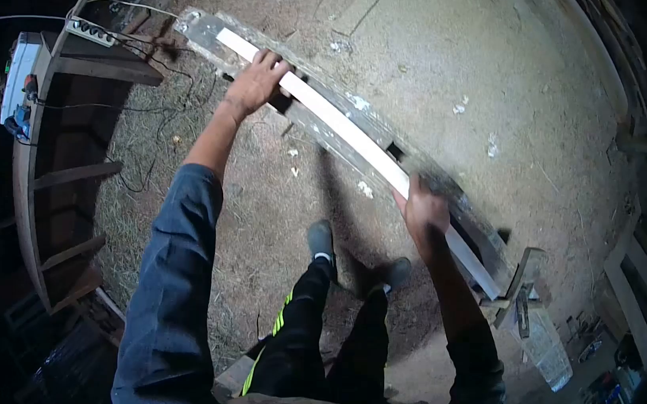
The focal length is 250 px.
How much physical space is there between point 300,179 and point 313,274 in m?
0.42

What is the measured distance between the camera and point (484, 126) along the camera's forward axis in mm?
850

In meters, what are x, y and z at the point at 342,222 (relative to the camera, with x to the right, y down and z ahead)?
(0.085, 0.093, 1.109)

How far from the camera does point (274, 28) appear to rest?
35.64 inches

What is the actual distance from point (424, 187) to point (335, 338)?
1.14 meters

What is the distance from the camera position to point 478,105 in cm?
83.5

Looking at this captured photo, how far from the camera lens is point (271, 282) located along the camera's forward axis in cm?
123.0

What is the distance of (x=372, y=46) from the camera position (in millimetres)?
862

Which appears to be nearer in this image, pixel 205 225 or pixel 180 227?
pixel 180 227

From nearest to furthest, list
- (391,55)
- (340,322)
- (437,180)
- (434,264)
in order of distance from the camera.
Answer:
1. (434,264)
2. (437,180)
3. (391,55)
4. (340,322)

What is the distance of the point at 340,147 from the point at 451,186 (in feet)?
0.88

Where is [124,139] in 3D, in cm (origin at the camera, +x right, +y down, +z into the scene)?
(-122.6, -40.3, 110.9)

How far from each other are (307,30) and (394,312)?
1.43 metres

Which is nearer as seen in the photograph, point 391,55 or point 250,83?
point 250,83

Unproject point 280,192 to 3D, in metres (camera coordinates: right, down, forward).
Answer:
(-0.196, -0.043, 1.110)

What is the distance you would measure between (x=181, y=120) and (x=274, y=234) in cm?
76.4

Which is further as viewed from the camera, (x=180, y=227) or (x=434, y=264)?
(x=434, y=264)

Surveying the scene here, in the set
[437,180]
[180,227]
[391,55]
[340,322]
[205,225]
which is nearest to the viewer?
[180,227]

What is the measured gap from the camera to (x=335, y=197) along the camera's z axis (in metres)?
1.09

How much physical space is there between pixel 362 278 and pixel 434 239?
0.82 metres

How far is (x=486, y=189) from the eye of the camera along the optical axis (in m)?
0.91

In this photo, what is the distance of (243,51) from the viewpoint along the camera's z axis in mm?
431

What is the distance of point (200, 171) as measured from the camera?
0.29 m
